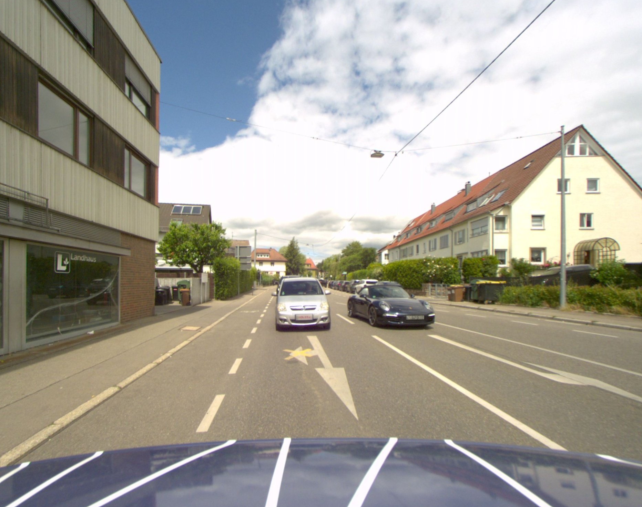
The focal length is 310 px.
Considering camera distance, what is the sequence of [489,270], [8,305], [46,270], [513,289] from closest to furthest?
[8,305], [46,270], [513,289], [489,270]

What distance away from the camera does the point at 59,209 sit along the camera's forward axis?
680 centimetres

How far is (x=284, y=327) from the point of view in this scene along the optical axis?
8.66 metres

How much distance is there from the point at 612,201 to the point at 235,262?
31.3 metres

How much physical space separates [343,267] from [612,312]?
54.6 m

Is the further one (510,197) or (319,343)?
(510,197)

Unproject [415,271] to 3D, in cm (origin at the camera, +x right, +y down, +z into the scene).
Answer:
(811, 170, 2888)

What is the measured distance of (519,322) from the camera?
12.4 metres

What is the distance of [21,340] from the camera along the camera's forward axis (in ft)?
18.6

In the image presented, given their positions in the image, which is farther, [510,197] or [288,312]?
[510,197]

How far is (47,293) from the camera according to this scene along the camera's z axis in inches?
441

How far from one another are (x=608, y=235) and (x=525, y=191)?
25.1 feet

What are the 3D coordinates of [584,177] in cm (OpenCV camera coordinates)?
(2143, -607, 2921)

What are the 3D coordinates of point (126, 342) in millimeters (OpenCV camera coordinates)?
(-5082, 2298, 7451)

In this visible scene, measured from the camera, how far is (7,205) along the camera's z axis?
5514mm

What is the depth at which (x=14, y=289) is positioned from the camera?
5586 mm

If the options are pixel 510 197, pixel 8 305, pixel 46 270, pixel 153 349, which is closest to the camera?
pixel 8 305

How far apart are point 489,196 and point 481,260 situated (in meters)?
10.4

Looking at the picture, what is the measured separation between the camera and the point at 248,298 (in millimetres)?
25757

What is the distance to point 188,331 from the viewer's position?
9.45 metres

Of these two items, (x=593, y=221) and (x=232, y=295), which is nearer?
(x=232, y=295)

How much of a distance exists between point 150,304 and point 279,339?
6.35 m

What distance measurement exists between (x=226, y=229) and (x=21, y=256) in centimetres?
1818
